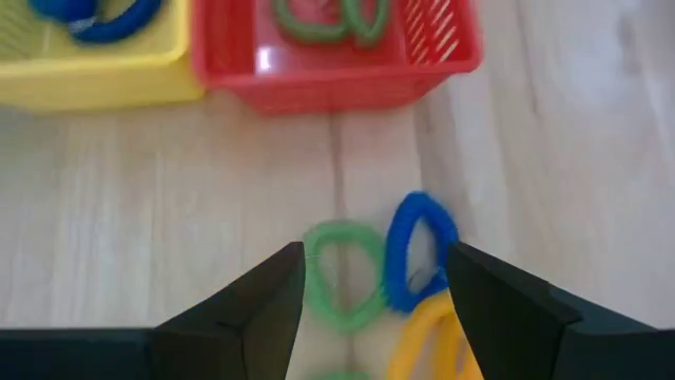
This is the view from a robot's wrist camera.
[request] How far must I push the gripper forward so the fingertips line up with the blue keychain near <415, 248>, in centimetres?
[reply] 6.4cm
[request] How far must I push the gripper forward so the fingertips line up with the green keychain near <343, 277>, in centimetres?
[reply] 5.4cm
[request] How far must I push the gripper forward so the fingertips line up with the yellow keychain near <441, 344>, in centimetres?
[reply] 3.1cm
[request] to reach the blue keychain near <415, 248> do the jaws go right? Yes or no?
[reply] yes
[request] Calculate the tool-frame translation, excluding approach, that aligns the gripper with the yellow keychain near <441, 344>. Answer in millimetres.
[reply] right: 38mm; down: 67mm
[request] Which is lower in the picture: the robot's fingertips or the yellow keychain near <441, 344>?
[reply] the yellow keychain near <441, 344>
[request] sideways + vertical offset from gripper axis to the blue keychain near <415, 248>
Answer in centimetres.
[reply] right: 2.9cm; down: 3.4cm
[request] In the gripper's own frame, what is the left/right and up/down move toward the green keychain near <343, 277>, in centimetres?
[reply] left: 0.9cm; down: 4.5cm
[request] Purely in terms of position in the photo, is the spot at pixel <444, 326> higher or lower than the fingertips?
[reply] lower
